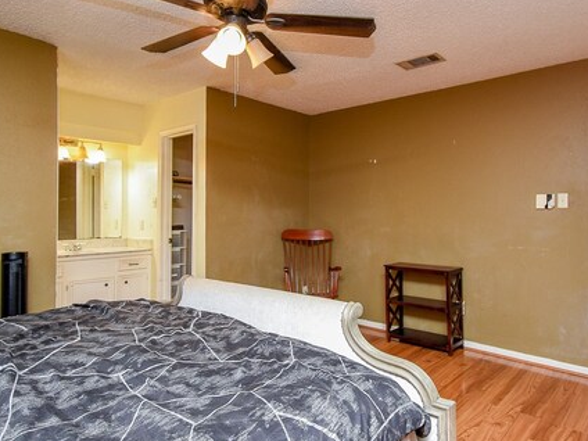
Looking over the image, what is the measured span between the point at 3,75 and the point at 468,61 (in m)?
3.32

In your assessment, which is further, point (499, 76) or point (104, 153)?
point (104, 153)

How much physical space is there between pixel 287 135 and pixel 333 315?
333cm

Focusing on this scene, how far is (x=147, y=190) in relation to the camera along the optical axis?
4.60 meters

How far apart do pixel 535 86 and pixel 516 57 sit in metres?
0.40

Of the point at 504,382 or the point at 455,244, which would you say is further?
the point at 455,244

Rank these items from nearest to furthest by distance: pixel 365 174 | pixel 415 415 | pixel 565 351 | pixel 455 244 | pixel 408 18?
pixel 415 415
pixel 408 18
pixel 565 351
pixel 455 244
pixel 365 174

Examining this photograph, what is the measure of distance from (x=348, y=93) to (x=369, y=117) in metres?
0.46

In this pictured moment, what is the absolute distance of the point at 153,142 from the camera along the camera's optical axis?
4504 mm

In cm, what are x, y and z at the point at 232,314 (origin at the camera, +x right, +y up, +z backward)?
(-30, -47, -207)

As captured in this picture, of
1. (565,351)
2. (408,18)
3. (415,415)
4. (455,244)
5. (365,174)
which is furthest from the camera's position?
(365,174)

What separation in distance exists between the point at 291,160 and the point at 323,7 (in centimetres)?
241

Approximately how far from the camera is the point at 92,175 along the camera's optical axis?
4.73m

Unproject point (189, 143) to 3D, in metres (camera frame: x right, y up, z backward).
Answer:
(-1.26, 0.94, -5.15)

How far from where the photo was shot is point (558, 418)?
7.68 ft

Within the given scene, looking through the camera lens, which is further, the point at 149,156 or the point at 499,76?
the point at 149,156

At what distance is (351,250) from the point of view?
4547mm

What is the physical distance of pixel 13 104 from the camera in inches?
117

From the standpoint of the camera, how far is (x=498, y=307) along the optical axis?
345 cm

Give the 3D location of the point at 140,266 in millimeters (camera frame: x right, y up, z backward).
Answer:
(-1586, -487, -4438)

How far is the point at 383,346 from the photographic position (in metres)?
3.76

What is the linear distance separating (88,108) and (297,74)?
7.21 ft

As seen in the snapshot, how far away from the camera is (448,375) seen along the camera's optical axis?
3.04 meters
